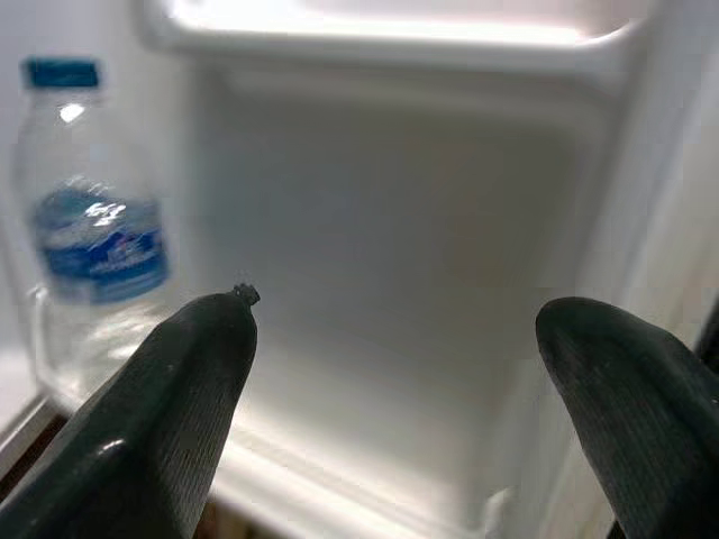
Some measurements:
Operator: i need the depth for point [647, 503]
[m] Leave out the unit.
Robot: 0.066
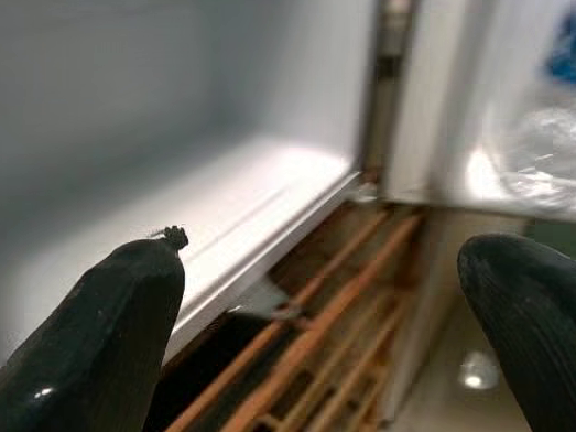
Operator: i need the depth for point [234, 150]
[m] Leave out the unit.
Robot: 0.460
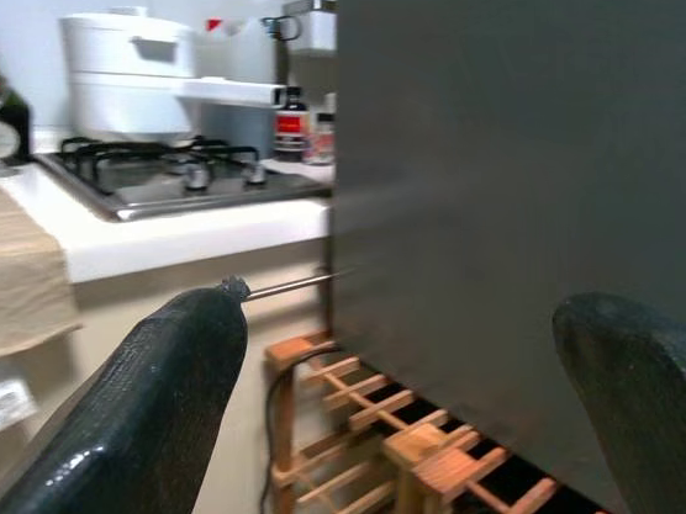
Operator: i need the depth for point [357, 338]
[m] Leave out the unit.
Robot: 0.587
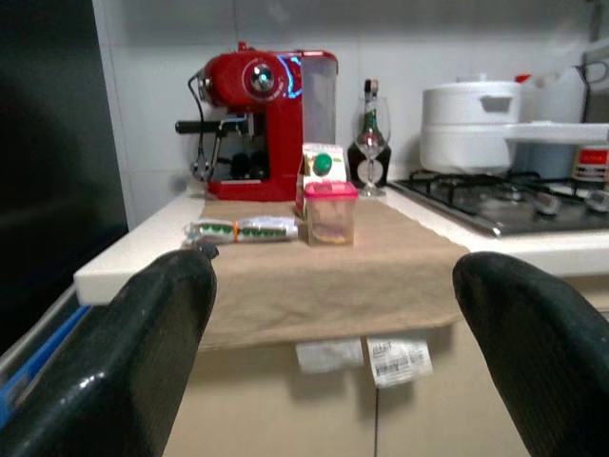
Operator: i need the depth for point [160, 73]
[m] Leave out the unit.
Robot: 0.862
